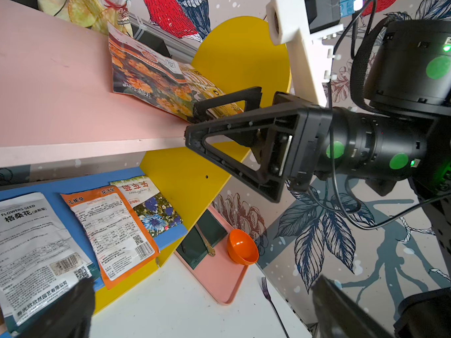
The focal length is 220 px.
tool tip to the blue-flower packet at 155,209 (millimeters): 409
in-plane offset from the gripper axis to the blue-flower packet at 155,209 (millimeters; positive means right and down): [-105, 224]
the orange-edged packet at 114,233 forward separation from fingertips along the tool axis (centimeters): 23
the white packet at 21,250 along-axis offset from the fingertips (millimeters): 148
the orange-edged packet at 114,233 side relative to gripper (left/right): left
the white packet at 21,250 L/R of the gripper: left
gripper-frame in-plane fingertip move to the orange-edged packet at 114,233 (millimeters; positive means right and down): [-158, 200]
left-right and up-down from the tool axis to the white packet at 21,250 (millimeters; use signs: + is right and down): [-239, 145]
